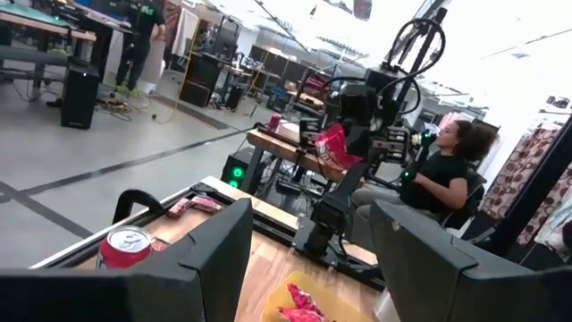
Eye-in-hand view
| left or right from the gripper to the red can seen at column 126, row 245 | left |
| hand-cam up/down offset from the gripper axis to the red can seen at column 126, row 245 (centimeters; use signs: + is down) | 18.0 |
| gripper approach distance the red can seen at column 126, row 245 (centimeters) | 22.9 |
